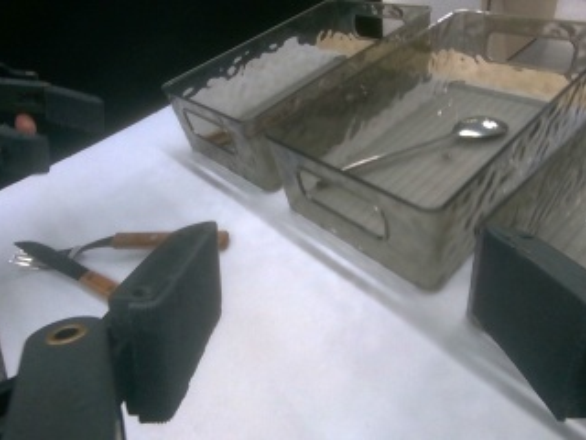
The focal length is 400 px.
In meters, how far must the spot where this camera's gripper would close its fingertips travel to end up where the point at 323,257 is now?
0.192

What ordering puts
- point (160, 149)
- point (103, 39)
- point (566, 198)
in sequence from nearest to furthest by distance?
1. point (566, 198)
2. point (160, 149)
3. point (103, 39)

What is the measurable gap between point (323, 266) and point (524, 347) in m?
0.220

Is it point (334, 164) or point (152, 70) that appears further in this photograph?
point (152, 70)

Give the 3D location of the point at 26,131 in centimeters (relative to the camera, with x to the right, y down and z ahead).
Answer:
(-18.9, -6.3, 29.0)

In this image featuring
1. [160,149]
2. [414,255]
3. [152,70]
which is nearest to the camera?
[414,255]

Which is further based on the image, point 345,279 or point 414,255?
point 345,279

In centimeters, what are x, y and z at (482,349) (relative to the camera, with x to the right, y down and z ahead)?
(11.0, 7.5, 22.5)

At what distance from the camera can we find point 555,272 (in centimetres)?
7.1

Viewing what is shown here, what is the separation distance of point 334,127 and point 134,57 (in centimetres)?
61.6

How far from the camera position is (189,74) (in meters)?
0.426

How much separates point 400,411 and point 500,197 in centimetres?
15.0

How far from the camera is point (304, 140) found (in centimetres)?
32.9

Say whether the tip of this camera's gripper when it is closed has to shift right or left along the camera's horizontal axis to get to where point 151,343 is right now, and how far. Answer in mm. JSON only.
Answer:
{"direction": "left", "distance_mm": 37}

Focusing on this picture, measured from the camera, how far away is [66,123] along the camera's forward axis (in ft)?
0.984

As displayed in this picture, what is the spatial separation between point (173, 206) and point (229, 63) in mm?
181

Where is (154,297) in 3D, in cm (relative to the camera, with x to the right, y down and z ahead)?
(-2.2, 1.3, 6.5)

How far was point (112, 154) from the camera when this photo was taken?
0.489 meters

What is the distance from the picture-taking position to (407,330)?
0.244 metres

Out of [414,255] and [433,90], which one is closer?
[414,255]

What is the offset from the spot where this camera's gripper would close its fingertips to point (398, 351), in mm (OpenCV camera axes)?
(50, 72, 124)

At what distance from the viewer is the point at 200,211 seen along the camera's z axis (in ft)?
1.229

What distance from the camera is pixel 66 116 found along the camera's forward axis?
0.975ft

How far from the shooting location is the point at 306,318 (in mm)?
267

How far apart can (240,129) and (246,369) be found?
0.187m

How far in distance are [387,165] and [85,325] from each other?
32.5 centimetres

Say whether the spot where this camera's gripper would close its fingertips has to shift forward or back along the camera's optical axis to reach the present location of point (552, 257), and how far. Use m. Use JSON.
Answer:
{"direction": "back", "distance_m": 0.037}
